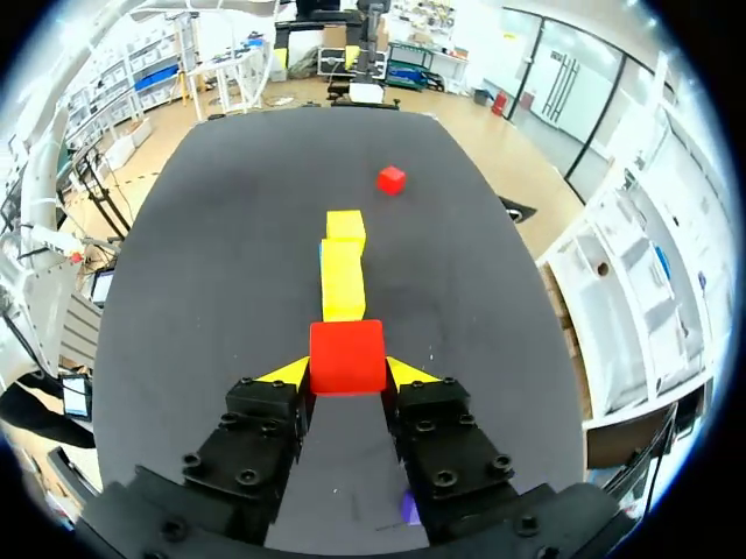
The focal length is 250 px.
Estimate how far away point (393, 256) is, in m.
0.302
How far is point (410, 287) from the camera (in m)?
0.282
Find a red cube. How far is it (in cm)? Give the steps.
Position in the image: (347, 354)
Opposite edges: (310, 357), (385, 357)
Size in pixels = 385 - 310 = 75 px
Actual size ≈ 3.3 cm
Depth = focal length × actual size / size in pixels = 250 × 3.3 / 75 = 11.0 cm
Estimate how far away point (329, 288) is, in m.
0.177
